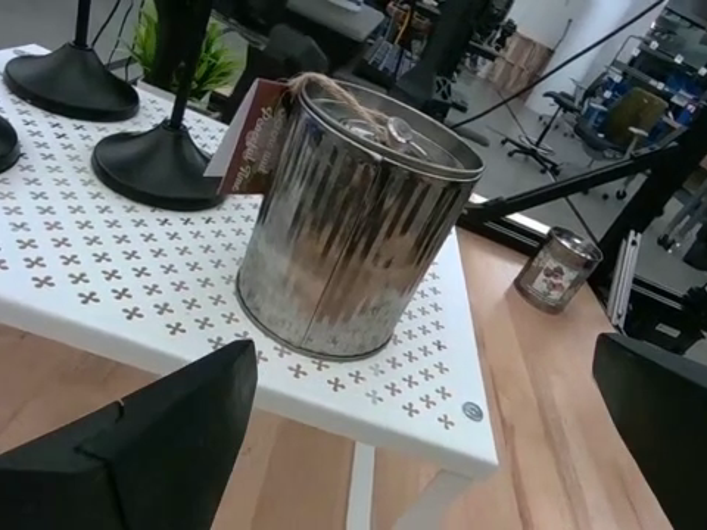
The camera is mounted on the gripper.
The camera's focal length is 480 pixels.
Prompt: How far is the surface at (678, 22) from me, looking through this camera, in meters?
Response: 3.966 meters

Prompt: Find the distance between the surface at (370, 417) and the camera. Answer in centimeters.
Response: 18.1 centimeters

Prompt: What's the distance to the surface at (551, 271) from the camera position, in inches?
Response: 23.6 inches

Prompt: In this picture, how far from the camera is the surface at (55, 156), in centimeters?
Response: 23.9 centimeters

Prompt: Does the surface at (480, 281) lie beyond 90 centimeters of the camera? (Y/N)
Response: N

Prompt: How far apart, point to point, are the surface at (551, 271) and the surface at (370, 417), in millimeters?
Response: 490 millimeters

